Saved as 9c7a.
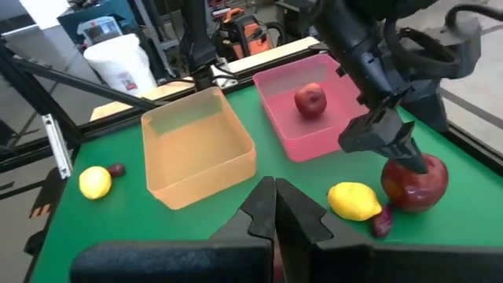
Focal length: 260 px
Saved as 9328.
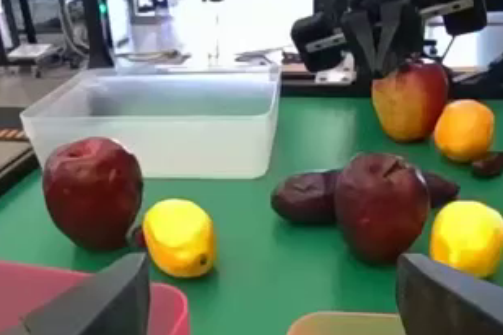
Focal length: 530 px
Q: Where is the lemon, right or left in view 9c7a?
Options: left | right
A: right
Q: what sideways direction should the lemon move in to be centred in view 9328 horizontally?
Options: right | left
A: left
